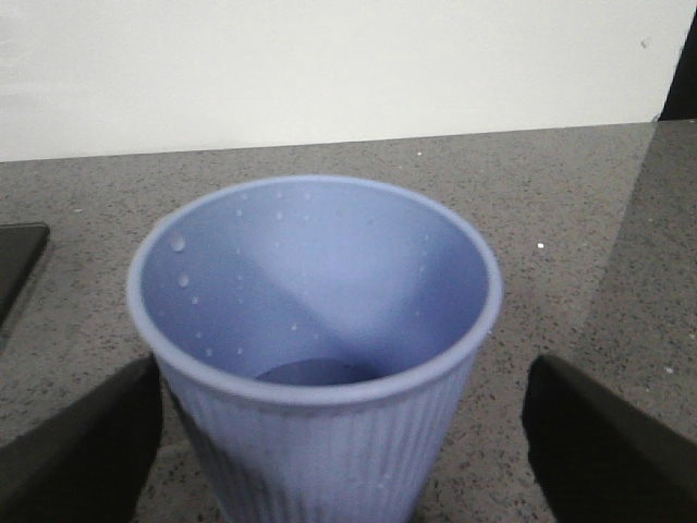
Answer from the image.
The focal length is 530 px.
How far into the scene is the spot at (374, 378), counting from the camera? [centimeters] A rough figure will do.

14

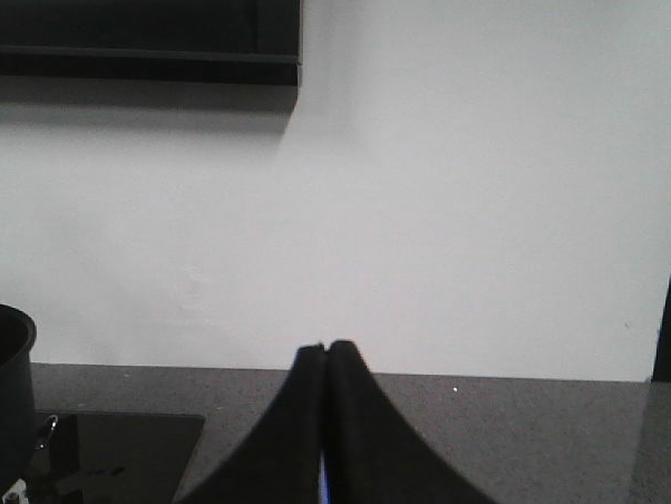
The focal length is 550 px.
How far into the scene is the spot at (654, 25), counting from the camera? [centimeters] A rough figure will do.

51

